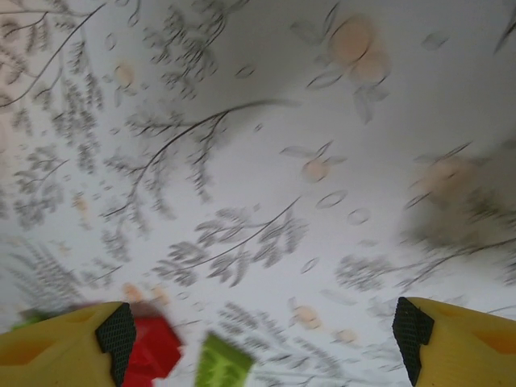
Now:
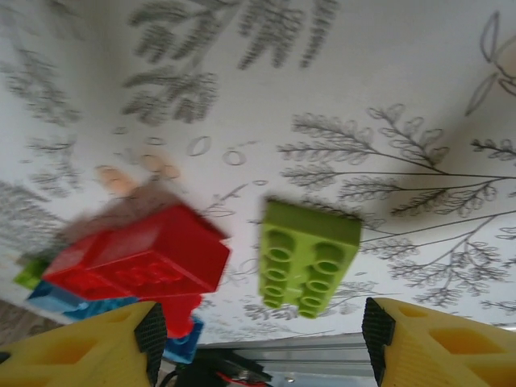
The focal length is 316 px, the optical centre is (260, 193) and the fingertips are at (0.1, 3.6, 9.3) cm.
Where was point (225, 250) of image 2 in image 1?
[179, 354]
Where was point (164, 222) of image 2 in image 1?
[151, 326]
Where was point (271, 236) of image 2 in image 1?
[205, 354]
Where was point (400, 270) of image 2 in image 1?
out of view
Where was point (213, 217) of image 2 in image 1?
[178, 331]
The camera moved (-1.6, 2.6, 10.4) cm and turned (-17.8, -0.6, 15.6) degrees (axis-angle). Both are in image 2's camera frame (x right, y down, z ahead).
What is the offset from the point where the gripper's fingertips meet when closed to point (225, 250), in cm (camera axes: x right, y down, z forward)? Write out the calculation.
Same point in image 1: (179, 354)
Lens distortion: small
Without the rotation = (179, 354) rotated by (17.8, 0.6, -15.6) degrees = (220, 258)
Disparity in y = 258 - 250 = 8 px, too small to triangulate
Depth by eye: about 12.8 cm
Right of the camera = (x - centre x) * depth / focal length = (225 - 260) * 12.8 / 316 = -1.4 cm
Down from the camera = (y - centre y) * depth / focal length = (250 - 193) * 12.8 / 316 = 2.3 cm
From the fingertips = (right, down, depth) - fingertips = (-1.4, 2.3, 12.8) - (0.1, 3.6, 9.3) = (-1.5, -1.3, 3.5) cm
Between the fingers? no
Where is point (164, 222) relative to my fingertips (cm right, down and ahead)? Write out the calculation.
Same point in image 1: (151, 326)
Lens distortion: small, but the parallax is too slight for a reliable depth
Depth by eye: about 11.5 cm
Right of the camera = (x - centre x) * depth / focal length = (164 - 260) * 11.5 / 316 = -3.5 cm
Down from the camera = (y - centre y) * depth / focal length = (222 - 193) * 11.5 / 316 = 1.1 cm
From the fingertips = (right, down, depth) - fingertips = (-3.5, 1.1, 11.5) - (0.1, 3.6, 9.3) = (-3.6, -2.5, 2.2) cm
Between the fingers? no
